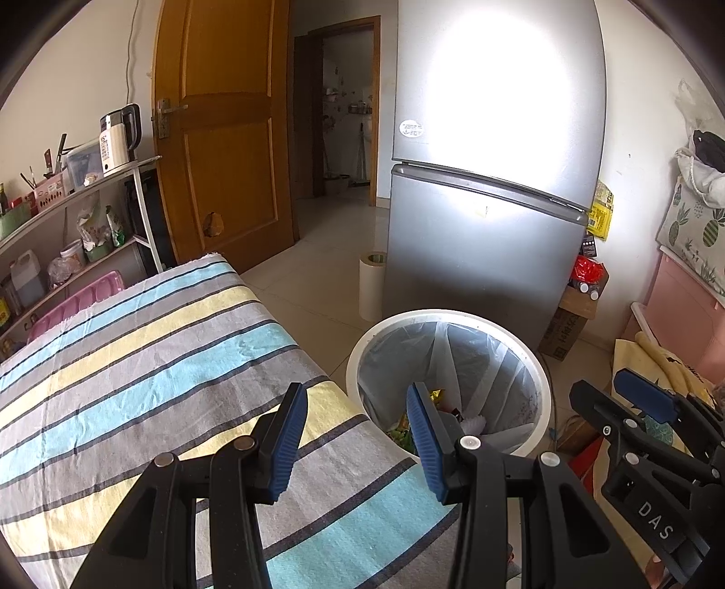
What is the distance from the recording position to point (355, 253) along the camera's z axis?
5.329ft

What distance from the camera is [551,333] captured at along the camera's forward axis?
0.890 m

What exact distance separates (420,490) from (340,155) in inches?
140.65

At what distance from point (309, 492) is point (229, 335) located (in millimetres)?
185

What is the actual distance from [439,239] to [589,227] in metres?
0.616

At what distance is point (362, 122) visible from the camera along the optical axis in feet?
10.094

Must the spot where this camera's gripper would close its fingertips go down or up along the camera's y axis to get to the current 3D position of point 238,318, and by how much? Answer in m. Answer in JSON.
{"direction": "up", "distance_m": 0.033}

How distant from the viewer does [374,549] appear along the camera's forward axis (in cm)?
12.4

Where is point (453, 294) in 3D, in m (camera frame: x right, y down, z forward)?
(0.243, -0.058, 0.693)

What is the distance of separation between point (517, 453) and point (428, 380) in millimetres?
229

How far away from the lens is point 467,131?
46.3 cm

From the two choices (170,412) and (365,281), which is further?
(365,281)

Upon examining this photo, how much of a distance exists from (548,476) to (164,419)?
0.262 m

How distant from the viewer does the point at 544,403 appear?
0.818ft

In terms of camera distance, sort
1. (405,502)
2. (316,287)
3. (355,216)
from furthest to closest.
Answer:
(355,216), (316,287), (405,502)

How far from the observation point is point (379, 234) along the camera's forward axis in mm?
1902

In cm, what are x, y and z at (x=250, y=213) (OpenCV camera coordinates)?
(-57.6, -54.6, 132.1)

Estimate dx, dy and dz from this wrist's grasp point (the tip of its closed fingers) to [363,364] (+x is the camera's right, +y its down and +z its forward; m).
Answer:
(0.005, 0.022, 0.197)

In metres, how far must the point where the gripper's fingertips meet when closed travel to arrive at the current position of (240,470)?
0.076

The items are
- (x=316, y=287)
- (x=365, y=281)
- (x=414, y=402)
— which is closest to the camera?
(x=414, y=402)

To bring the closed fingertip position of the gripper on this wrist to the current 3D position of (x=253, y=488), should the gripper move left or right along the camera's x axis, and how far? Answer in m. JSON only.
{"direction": "left", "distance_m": 0.027}

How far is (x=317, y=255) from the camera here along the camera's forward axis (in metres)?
1.598

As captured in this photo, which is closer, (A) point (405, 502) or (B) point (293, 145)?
(A) point (405, 502)

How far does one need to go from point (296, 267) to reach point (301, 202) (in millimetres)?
1457

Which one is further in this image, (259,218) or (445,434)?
(259,218)

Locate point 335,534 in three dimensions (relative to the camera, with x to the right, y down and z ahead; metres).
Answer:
(-0.015, 0.133, 0.132)

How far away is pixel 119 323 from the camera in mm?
286
